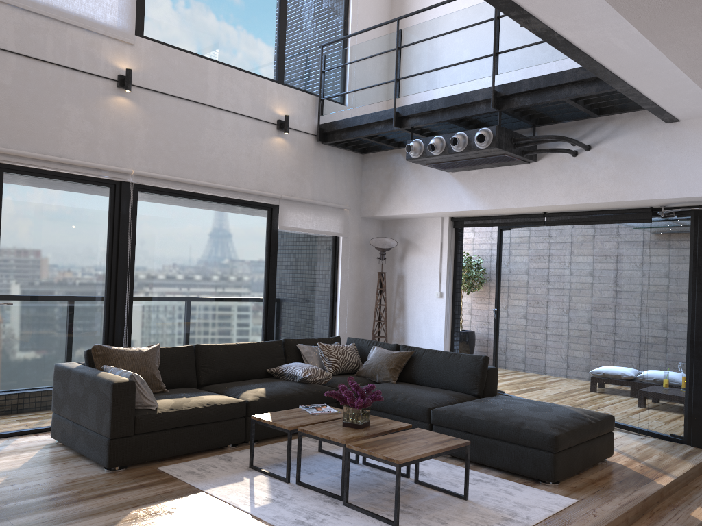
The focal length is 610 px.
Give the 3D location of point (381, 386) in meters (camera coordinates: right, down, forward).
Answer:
(0.26, 0.99, 5.27)

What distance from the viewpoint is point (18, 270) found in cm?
463

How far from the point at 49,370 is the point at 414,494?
3043 mm

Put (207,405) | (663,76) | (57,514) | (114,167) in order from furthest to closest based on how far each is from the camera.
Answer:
1. (114,167)
2. (207,405)
3. (663,76)
4. (57,514)

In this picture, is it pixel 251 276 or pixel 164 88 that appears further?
pixel 251 276

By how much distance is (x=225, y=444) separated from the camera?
14.6 feet

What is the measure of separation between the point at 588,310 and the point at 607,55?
3.22 metres

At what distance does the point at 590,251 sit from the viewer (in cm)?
619

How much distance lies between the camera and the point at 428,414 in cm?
464

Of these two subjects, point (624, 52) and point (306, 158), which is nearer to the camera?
point (624, 52)

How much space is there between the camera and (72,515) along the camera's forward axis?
3168mm

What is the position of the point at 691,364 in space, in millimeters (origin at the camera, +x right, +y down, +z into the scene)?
(2906, 784, 5190)

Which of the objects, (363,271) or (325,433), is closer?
(325,433)

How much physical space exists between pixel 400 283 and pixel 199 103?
3.09m

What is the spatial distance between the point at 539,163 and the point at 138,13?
380cm

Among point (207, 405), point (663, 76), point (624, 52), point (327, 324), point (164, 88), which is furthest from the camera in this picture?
point (327, 324)

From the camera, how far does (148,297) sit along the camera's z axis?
17.7ft

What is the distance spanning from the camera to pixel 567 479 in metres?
4.11

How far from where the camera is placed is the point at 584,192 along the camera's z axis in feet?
17.6

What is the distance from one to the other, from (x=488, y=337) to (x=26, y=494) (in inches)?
306

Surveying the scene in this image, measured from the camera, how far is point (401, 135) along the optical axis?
6.39 metres

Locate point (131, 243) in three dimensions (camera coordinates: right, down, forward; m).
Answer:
(-1.89, -0.25, 5.24)

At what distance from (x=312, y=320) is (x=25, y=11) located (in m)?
3.92
